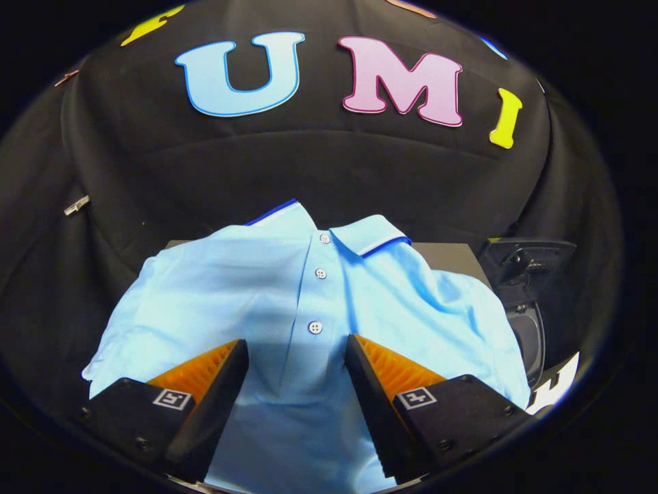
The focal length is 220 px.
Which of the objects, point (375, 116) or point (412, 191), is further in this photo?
point (412, 191)

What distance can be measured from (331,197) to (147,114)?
0.695 metres

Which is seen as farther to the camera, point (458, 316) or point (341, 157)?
point (341, 157)

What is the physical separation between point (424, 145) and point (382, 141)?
5.50 inches

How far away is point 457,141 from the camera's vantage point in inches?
21.01

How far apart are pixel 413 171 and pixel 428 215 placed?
0.704 feet

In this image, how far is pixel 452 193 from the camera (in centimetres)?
68.2

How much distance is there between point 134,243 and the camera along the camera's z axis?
2.106 feet

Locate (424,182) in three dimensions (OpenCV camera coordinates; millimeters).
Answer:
(322, -241, 655)

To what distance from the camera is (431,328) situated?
149 millimetres

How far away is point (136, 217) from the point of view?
0.621m

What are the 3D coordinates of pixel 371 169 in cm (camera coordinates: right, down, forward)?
(13.4, -26.7, 61.9)

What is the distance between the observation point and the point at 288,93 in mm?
425

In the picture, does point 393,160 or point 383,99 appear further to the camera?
point 393,160

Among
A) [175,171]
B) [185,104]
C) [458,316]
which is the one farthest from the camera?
[175,171]

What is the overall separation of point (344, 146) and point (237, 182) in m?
0.345

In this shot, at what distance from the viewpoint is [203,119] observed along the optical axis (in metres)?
0.436

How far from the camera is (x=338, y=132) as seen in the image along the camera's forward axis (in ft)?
1.733

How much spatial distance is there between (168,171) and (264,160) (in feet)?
1.102

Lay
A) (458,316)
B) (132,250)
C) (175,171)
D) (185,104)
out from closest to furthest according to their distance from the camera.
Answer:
(458,316), (185,104), (175,171), (132,250)

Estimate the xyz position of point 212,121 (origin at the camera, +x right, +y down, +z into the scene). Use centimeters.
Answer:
(-30.7, -40.6, 44.8)

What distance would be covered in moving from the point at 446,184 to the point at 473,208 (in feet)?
0.667

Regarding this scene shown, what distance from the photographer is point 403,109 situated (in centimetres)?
46.9
